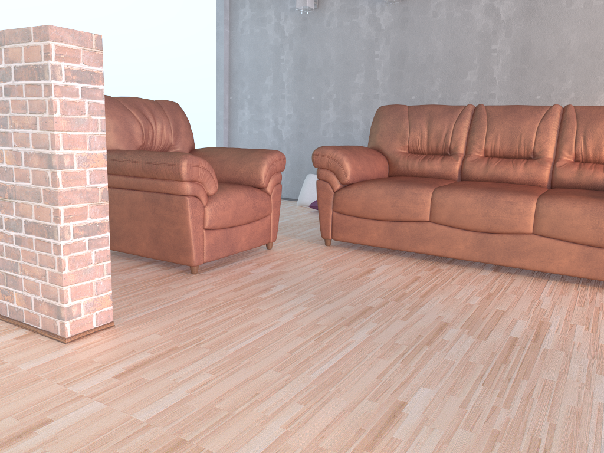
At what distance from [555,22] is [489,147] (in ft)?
4.73

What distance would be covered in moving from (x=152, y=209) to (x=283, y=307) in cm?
93

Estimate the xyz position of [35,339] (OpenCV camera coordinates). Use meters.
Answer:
(-0.94, 0.40, 1.85)

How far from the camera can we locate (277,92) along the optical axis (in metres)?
5.50

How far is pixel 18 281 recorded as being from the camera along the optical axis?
1.93 metres

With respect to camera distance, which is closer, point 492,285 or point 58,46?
point 58,46

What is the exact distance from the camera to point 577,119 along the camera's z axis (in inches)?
129

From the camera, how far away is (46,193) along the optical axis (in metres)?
1.76

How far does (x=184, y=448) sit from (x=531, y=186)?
2731mm

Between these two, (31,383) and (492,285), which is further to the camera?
(492,285)

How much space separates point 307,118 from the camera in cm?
536

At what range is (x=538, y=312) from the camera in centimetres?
230

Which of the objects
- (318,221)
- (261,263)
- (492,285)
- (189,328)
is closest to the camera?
(189,328)

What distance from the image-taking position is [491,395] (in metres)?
1.55

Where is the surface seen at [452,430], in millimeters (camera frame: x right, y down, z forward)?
(393, 533, 1364)

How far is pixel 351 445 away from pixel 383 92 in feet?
13.4

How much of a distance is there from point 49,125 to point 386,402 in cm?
136

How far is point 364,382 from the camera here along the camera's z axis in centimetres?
161

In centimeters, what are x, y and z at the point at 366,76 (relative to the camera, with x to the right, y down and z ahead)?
(61, -142, 496)

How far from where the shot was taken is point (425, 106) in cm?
382

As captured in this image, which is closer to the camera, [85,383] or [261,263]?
[85,383]

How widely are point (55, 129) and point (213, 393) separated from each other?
0.98 meters

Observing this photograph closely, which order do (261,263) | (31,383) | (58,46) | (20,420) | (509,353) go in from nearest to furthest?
(20,420)
(31,383)
(58,46)
(509,353)
(261,263)
